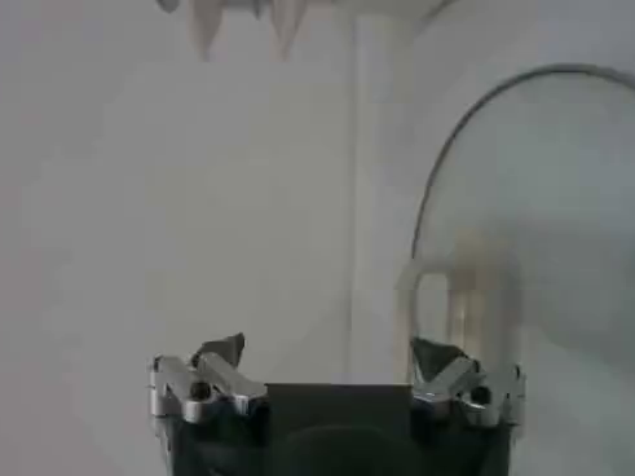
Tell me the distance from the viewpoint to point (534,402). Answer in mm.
Roughly 249 mm.
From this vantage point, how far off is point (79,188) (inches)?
About 23.2 in.
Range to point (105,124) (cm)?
Depth: 58.5 cm.
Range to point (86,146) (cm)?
The depth is 58.5 cm.
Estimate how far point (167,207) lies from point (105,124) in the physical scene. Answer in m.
roughly 0.141 m
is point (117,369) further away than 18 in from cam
yes
